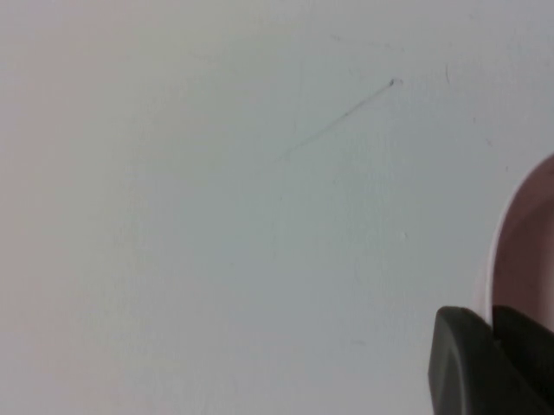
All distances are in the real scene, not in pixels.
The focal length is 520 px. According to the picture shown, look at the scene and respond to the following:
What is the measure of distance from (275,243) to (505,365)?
0.869 feet

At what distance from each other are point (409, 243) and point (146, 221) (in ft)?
0.585

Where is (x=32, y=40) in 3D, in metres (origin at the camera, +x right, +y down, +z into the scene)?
(-0.186, -0.136, 0.408)

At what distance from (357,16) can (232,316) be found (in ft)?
0.891

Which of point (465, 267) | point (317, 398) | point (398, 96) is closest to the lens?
point (317, 398)

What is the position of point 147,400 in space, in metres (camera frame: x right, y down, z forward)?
(-0.073, 0.108, 0.304)

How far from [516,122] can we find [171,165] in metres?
0.268

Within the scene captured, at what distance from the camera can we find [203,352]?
316 mm

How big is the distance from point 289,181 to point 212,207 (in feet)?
0.189

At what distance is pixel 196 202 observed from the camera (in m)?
0.357

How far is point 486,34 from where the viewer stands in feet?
1.485

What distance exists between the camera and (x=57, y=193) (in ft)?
1.172

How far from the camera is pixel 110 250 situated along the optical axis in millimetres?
343

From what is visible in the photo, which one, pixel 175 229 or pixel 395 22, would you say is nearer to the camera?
pixel 175 229

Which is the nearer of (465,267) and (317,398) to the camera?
(317,398)

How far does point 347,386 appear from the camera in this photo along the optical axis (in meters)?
0.312

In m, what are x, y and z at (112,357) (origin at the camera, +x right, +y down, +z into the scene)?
(-0.096, 0.085, 0.314)

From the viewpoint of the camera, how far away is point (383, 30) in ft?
1.425

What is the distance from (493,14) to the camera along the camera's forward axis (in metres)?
0.464

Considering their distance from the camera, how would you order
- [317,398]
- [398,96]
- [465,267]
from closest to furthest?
1. [317,398]
2. [465,267]
3. [398,96]

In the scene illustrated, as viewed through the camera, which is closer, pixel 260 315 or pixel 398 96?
pixel 260 315

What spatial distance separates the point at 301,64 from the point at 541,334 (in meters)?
0.347

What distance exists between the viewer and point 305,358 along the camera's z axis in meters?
0.318
